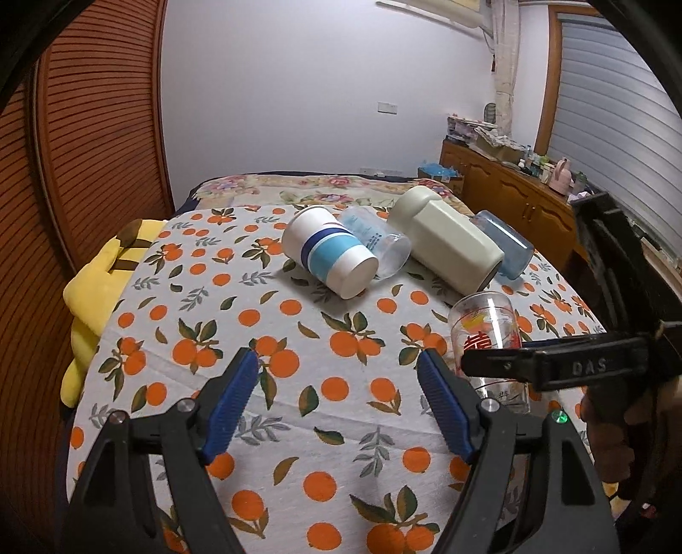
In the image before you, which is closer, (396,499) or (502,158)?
(396,499)

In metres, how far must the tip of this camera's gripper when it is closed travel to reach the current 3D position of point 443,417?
0.063

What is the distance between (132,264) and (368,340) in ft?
1.637

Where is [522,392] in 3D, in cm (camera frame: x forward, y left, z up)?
(13.9, -13.0, -7.7)

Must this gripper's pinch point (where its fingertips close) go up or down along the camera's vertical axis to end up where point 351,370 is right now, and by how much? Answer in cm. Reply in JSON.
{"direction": "down", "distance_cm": 3.4}

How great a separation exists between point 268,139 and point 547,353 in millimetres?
2173

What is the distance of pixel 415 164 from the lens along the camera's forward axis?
7.104 ft

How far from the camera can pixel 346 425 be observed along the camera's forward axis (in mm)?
163

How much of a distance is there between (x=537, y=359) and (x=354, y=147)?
7.294 feet

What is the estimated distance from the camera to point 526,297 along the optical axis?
0.297m

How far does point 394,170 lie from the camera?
85.85 inches

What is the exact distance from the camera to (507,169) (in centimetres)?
137.9

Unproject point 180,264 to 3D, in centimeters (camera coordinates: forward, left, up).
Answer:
(27.7, 19.3, 2.3)

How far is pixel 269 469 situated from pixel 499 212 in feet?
6.247

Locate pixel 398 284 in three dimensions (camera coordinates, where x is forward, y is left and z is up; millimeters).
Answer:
(291, -67, -1)

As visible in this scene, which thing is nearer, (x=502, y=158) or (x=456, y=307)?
(x=456, y=307)

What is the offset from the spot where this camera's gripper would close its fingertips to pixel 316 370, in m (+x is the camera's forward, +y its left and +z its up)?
(0.066, 0.017, -0.034)

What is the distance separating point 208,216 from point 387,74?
2066mm

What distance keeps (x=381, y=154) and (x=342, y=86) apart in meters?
0.699

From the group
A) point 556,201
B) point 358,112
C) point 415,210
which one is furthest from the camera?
point 358,112

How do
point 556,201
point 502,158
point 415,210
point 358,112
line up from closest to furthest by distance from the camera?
point 415,210, point 556,201, point 502,158, point 358,112

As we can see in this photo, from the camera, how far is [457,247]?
255 mm

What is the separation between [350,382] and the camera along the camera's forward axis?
19.2cm

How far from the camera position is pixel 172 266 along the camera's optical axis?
27.2cm

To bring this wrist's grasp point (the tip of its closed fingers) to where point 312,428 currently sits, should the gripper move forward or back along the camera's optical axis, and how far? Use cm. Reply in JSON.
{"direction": "forward", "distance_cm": 2.9}

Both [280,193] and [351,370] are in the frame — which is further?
[280,193]

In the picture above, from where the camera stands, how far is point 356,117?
5.952 feet
